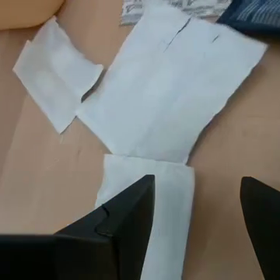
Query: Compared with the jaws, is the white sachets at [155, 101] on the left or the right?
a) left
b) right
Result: a)
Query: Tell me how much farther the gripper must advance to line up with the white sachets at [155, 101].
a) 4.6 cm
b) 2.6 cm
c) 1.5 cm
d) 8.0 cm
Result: a)
